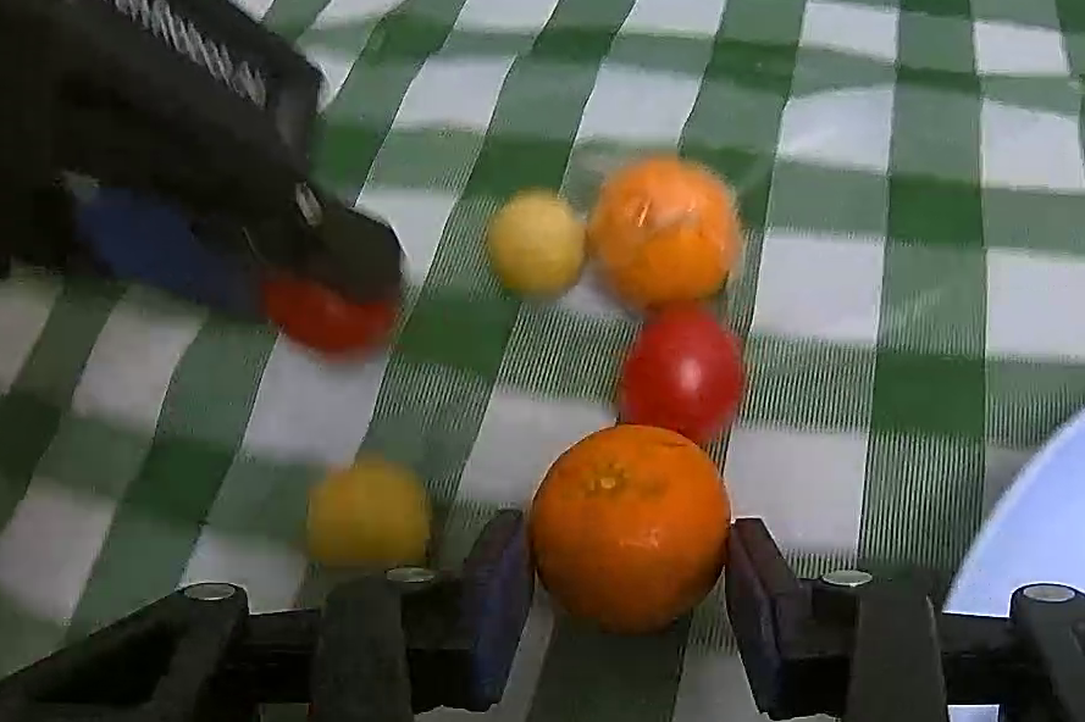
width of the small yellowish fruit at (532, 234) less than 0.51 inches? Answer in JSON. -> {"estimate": false}
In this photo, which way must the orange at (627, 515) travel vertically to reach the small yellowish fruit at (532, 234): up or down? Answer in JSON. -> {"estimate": "up"}
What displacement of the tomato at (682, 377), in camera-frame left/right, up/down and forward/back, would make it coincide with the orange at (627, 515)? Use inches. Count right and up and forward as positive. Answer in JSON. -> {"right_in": -0.4, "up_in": -0.6, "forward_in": -2.5}
